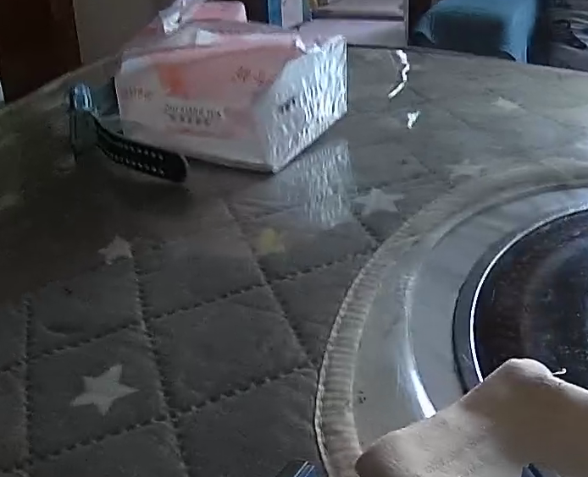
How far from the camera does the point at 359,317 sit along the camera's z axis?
0.24 m

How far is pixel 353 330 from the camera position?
239 millimetres

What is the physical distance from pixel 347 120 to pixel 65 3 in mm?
2230

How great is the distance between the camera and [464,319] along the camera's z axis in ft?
0.78

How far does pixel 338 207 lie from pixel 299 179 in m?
0.04

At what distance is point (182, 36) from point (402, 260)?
229 mm

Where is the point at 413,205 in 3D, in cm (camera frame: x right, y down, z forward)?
(6.1, -1.7, 31.7)

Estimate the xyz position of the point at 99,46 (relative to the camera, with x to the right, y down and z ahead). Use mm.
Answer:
(-882, -854, 2616)

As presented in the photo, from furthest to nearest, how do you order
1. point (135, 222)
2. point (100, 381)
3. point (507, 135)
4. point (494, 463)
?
point (507, 135)
point (135, 222)
point (100, 381)
point (494, 463)

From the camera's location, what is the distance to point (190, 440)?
0.20 meters

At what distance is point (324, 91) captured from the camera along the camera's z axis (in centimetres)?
38.1

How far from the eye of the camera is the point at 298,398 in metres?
0.21

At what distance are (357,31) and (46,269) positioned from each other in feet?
10.87

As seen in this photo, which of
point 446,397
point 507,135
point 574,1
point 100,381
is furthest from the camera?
point 574,1

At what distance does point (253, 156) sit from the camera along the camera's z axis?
359 mm

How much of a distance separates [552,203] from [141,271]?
20.8 centimetres

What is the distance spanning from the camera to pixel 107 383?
228 mm

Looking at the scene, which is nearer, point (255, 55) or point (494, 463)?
point (494, 463)

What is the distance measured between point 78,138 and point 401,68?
26.7 centimetres

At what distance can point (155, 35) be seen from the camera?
431 millimetres

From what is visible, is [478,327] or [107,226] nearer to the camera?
[478,327]

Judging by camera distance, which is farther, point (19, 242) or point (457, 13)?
point (457, 13)

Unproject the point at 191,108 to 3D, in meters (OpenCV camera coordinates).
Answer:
(-0.063, -0.077, 0.367)
